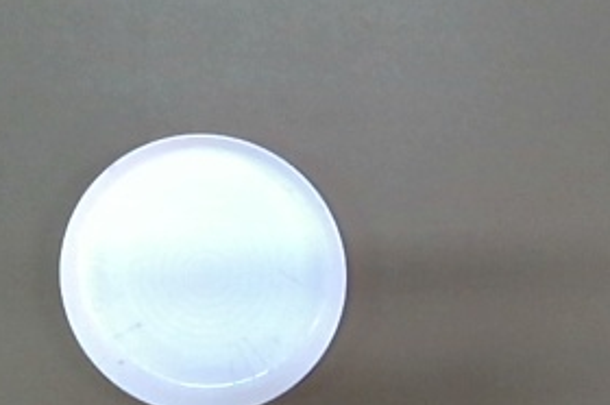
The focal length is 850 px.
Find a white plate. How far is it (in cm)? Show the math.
Position in the image: (203, 275)
Endpoints: (59, 275), (347, 275)
Size in the image = 347 - 59 = 288 px
Real size: about 18.7 cm
Distance = focal length * real size / size in the image = 850 * 18.7 / 288 = 55.2 cm
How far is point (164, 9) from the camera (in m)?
0.534
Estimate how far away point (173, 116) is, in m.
0.545
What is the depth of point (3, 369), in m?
0.575
